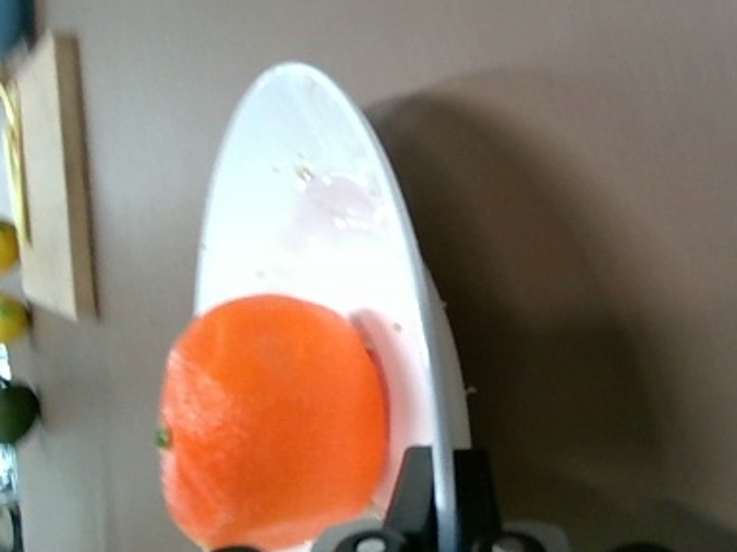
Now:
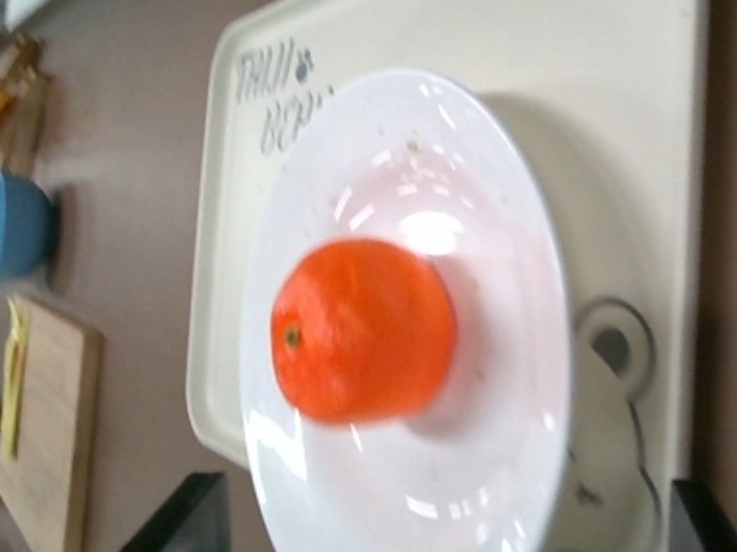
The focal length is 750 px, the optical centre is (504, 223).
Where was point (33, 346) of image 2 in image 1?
[24, 110]
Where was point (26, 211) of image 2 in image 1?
out of view
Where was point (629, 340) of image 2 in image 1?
out of view
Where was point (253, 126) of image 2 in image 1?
out of view
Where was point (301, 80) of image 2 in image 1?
out of view
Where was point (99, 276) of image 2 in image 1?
out of view
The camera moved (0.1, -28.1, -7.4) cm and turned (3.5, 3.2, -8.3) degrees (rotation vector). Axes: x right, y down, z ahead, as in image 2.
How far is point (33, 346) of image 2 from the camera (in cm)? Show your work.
Same point in image 1: (24, 110)
Lens distortion: small
Corrected for the turn = (24, 110) rotated by (-3.5, -3.2, 8.3) degrees = (-13, 80)
Shift in y = 80 − 346 = -266 px
Pixels from centre = 80 − 223 = -143 px
Depth = (focal length × move down − pixels from centre × move ahead) / shift = (750 × (-28.1) − (-143) × (-7.4)) / (-266) = (-21075 − 1058.2) / (-266) = -22133.2 / (-266) = 83.2 cm
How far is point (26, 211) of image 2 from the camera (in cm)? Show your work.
Same point in image 1: out of view, so can't triangulate
Depth by eye ≈ 83.1 cm
